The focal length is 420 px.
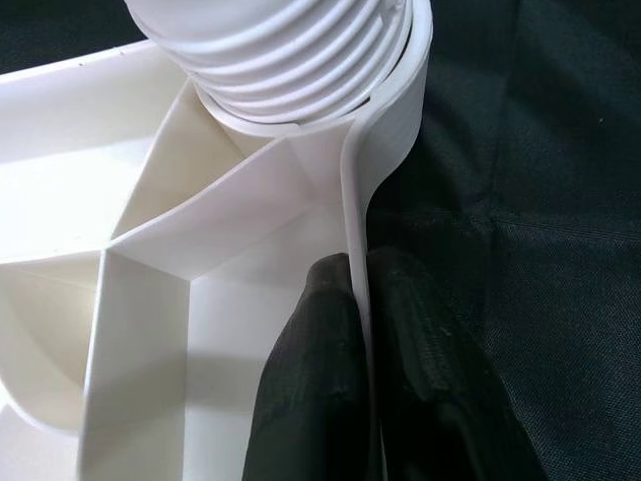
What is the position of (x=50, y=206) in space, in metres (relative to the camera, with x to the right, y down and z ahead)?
(-0.118, -0.015, 0.176)

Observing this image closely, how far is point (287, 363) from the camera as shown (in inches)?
2.42

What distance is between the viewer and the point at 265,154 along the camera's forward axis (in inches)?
3.83

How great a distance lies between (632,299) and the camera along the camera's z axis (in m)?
0.099

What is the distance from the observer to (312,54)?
76 mm

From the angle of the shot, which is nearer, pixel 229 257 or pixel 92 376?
pixel 92 376

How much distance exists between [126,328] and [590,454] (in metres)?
0.120

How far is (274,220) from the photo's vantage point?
0.419 feet

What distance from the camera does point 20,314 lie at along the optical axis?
0.133 meters

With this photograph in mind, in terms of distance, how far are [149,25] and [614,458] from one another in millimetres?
132

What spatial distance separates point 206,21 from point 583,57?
11.5 centimetres

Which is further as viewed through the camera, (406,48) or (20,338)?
(20,338)

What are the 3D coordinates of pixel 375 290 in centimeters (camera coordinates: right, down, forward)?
(1.0, 0.9, 7.3)

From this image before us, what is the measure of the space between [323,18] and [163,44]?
32 millimetres

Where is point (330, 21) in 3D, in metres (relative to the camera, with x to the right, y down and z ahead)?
(0.002, -0.038, 0.070)

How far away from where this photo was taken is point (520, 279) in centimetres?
10.7

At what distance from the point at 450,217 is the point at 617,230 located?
0.139 ft

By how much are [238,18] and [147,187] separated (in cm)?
7.1

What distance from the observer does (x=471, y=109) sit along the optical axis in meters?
0.126

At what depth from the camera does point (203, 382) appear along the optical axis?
127mm

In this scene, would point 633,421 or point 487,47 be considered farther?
point 487,47
